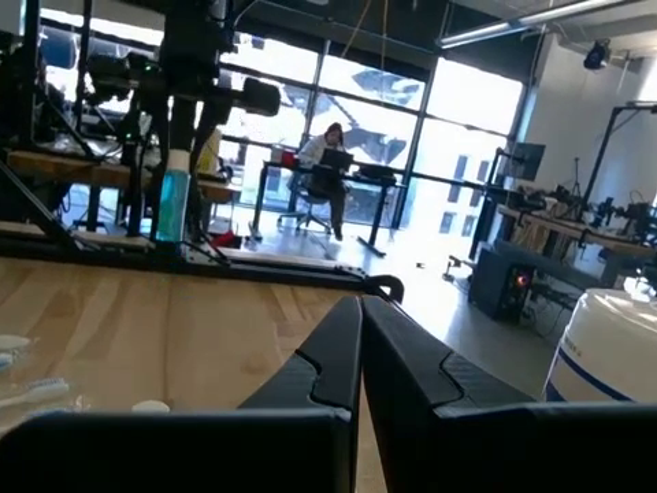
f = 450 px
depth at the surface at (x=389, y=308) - 9.6 centimeters
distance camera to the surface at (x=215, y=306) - 64.0 centimeters
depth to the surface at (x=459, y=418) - 5.5 centimeters
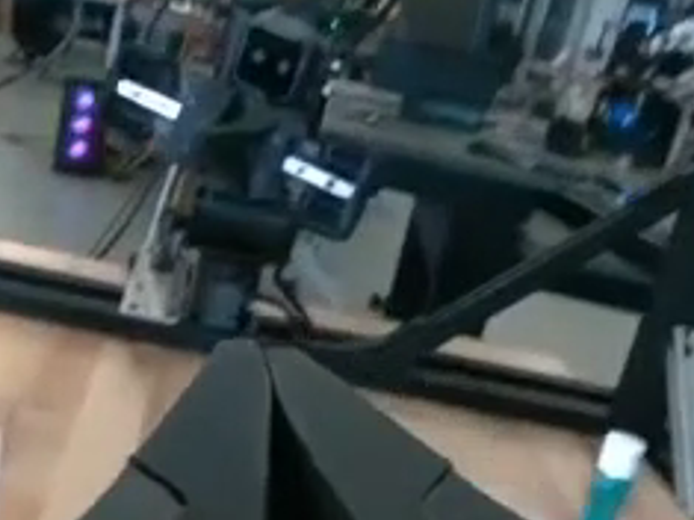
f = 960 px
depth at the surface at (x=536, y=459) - 80.7 centimeters
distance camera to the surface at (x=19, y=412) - 64.1 centimeters
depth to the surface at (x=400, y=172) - 127.1 centimeters
